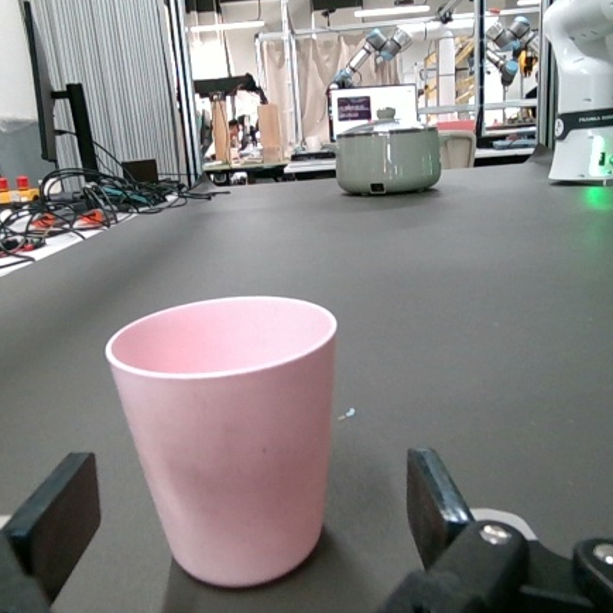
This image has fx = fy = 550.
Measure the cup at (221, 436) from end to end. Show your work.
Physical size ≈ 10.1 cm
Edges: (221, 300), (221, 585)
Size in pixels = 585 - 300 = 285 px
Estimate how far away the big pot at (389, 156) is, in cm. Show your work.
Physical size ≈ 22.7 cm
Edges: (338, 152), (438, 152)
Size in pixels = 438 - 338 = 100 px
Depth = focal length · physical size / size in pixels = 550 · 22.7 / 100 = 124.8 cm
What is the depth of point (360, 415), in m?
0.28
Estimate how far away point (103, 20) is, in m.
2.84
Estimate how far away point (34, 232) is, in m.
1.11
